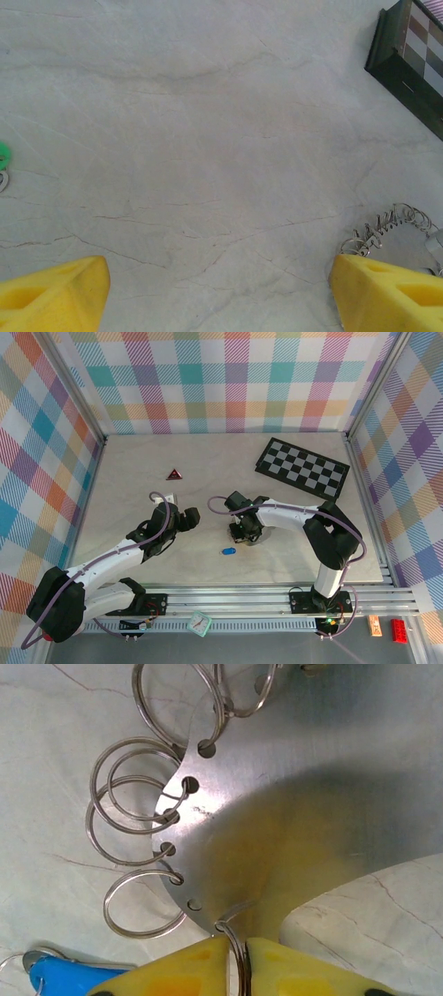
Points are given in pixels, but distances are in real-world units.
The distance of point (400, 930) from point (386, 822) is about 3.2 cm.
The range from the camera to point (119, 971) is 11.5 cm.
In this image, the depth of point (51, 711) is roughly 8.7 cm.
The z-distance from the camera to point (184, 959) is 7.8 cm.
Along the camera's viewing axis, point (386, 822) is 7.6 cm out.
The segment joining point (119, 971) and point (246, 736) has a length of 8.7 cm.
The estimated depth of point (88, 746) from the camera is 8.8 cm.
